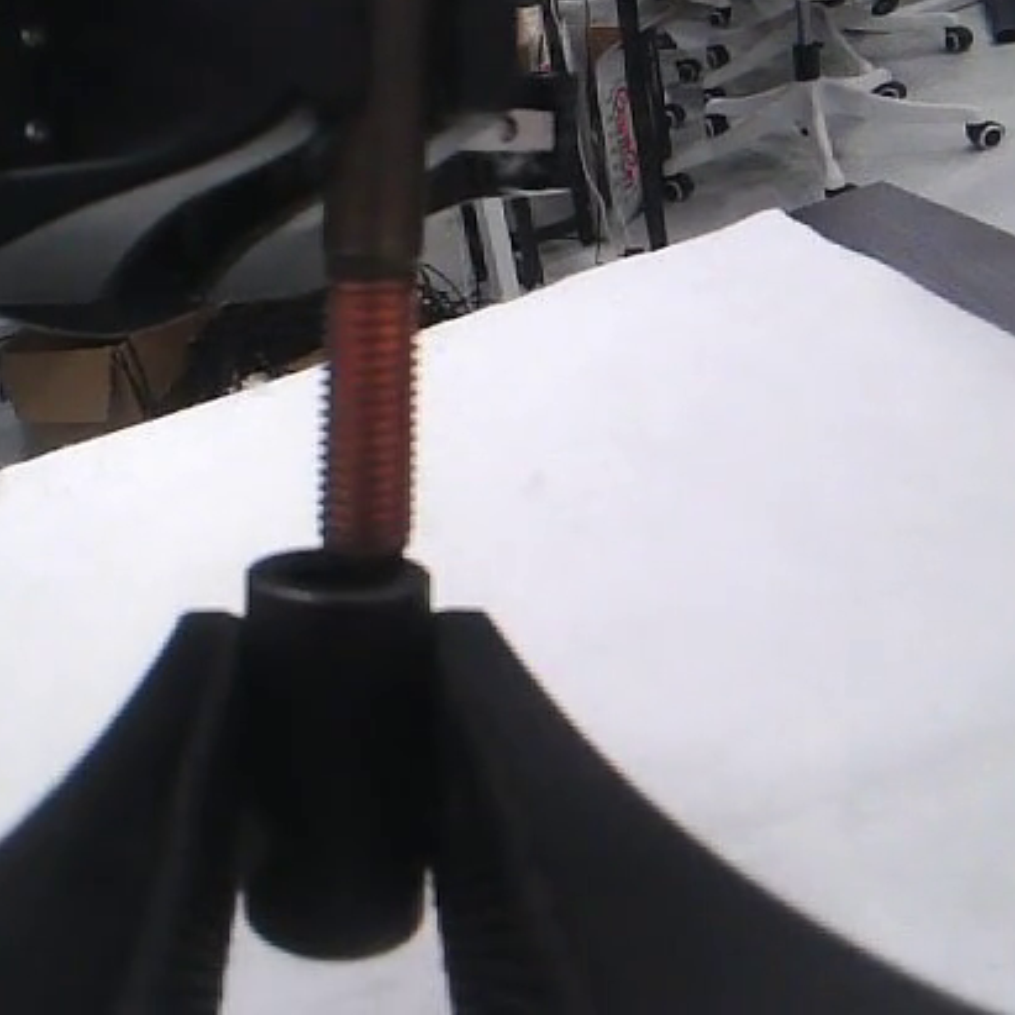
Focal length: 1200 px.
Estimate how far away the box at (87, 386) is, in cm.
218.7
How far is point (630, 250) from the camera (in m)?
2.408
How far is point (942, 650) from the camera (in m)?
0.420
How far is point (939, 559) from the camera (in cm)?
45.8
